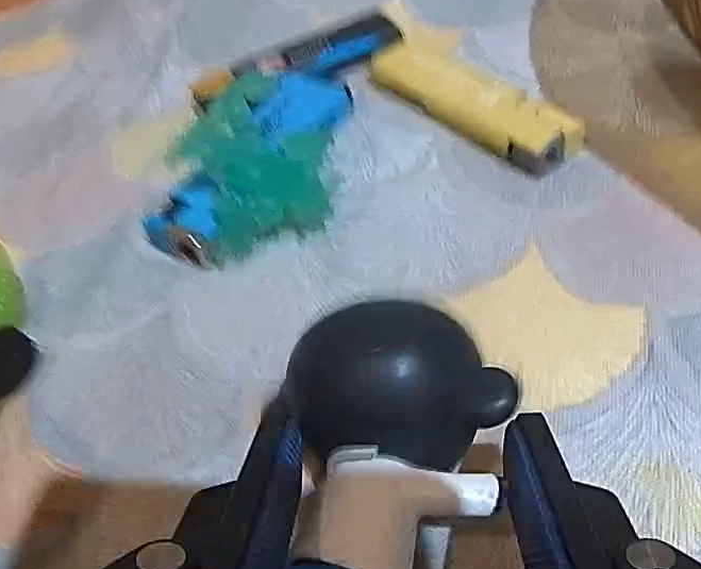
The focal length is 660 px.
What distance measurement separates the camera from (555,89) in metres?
0.21

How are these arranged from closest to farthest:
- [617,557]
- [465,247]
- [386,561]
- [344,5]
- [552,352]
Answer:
[617,557] < [386,561] < [552,352] < [465,247] < [344,5]

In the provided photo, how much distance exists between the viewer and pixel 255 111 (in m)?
0.21

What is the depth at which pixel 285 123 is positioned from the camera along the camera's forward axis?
207 millimetres

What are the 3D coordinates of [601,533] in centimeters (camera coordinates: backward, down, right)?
(-8.0, 3.4, 3.3)

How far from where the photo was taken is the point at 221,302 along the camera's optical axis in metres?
0.18

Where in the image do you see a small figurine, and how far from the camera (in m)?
[389,469], 0.113 m

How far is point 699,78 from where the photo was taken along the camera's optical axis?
209 mm

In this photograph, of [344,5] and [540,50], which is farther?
[344,5]

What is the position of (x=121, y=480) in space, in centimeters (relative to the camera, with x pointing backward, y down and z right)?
(-14.7, 4.7, -5.5)

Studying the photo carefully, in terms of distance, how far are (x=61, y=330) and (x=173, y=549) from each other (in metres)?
0.12

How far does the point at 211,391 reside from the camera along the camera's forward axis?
0.16 m

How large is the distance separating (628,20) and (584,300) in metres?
0.15

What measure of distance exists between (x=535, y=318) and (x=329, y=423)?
6.6 centimetres

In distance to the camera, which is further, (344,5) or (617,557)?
(344,5)

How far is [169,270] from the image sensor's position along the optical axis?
0.19m

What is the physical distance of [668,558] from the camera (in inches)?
2.83

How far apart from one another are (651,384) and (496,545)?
2.08 inches
